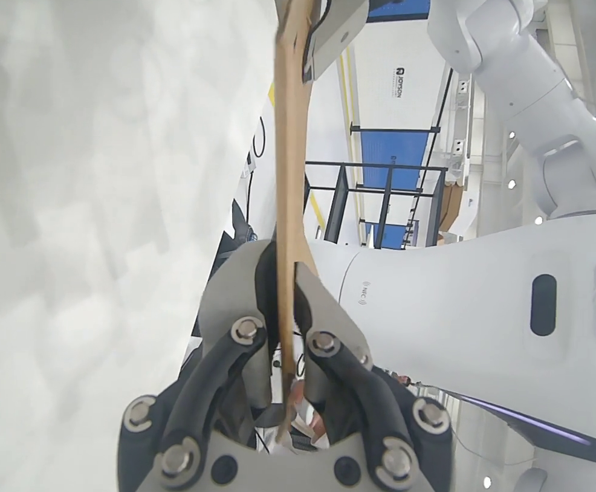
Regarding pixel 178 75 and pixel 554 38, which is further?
pixel 554 38

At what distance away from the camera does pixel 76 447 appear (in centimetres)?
21.3

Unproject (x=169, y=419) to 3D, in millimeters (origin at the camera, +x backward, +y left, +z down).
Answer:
(-64, 30, 41)

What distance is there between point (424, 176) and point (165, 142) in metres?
3.306

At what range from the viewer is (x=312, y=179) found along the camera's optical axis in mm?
2633

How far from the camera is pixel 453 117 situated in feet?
13.582

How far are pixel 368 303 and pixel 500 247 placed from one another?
19.1cm

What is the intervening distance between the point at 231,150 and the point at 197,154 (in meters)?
0.080

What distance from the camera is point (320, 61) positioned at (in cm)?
15.6

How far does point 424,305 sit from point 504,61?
343 millimetres

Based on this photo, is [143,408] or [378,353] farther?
[378,353]

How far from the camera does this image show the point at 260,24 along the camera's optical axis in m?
0.436

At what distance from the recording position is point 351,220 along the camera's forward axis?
4193 millimetres

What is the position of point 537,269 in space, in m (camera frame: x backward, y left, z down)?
(-0.331, -0.278, 0.027)

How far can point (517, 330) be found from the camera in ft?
1.045

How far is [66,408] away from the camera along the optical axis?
0.670 ft

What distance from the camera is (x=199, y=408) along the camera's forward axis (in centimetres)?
6.5

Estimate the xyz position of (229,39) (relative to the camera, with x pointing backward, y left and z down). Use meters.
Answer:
(-0.365, 0.085, -0.256)

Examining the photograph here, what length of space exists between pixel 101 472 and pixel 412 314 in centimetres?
40.5

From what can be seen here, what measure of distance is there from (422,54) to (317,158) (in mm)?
1522

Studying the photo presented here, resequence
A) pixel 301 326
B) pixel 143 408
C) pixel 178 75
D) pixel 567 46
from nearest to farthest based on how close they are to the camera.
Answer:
pixel 143 408, pixel 301 326, pixel 178 75, pixel 567 46

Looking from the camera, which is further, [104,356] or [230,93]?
[230,93]

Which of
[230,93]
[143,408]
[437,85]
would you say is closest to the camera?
[143,408]
